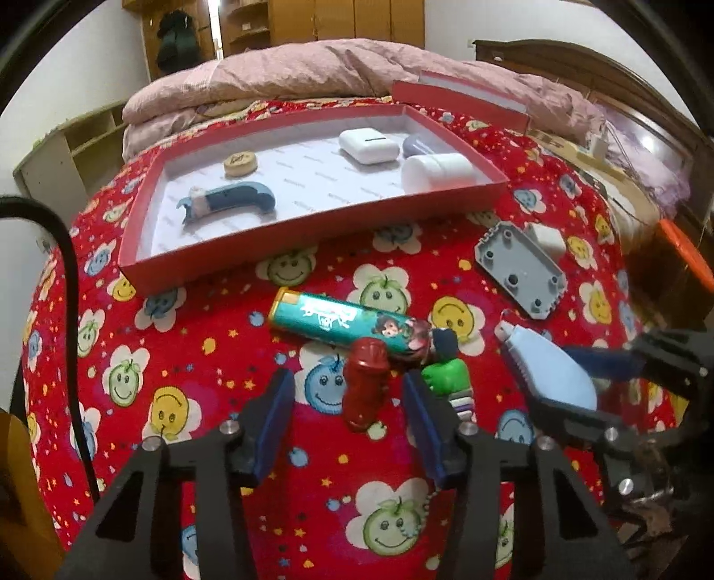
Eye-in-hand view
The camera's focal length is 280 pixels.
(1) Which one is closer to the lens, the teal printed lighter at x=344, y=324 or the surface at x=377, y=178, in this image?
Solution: The teal printed lighter at x=344, y=324 sits closer.
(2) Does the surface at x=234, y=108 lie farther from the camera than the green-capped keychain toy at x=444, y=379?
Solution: yes
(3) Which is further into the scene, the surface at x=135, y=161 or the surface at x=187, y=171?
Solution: The farther one is the surface at x=135, y=161.
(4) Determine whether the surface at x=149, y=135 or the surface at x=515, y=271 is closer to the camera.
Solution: Going with the surface at x=515, y=271.
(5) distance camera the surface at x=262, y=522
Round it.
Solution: Close to 0.09 meters.
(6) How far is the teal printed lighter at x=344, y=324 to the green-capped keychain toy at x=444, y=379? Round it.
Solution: 0.05 meters or so.
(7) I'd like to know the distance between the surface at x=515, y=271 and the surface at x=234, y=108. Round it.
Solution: Best guess: 0.80 meters.
